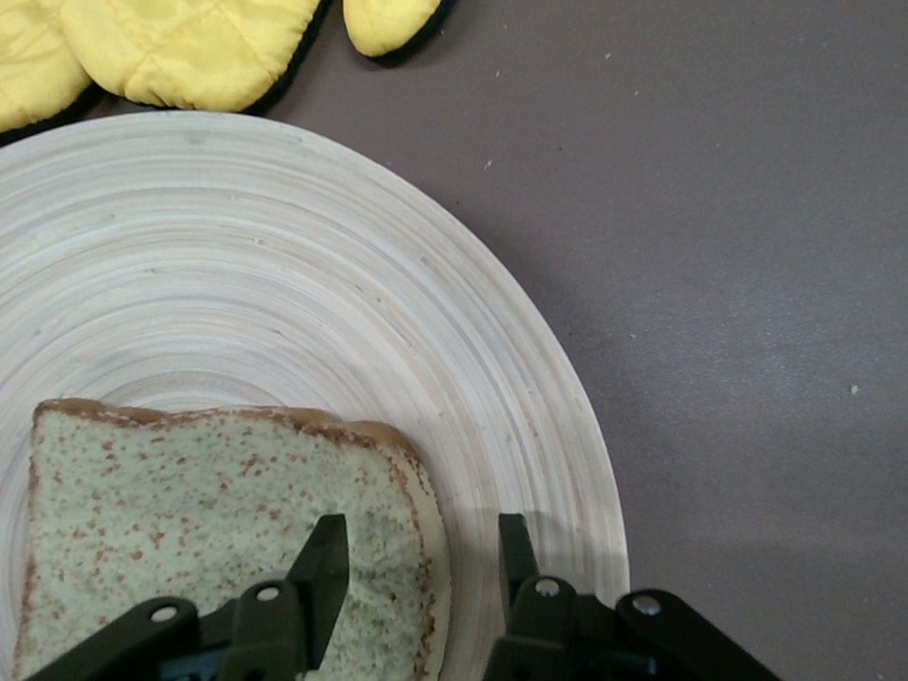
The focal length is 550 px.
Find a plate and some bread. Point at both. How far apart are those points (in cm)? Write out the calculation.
Plate: at (196, 261), depth: about 19.1 cm
Bread: at (190, 504), depth: about 17.3 cm
Offset across the image: about 8.0 cm
Depth offset = 19.1 - 17.3 = 1.8 cm
Straight-line distance = sqrt(offset across the image^2 + depth offset^2) = sqrt(8.0^2 + 1.8^2) = 8.2 cm
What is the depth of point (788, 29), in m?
0.204
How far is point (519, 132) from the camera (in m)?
0.210
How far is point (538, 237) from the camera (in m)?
0.205
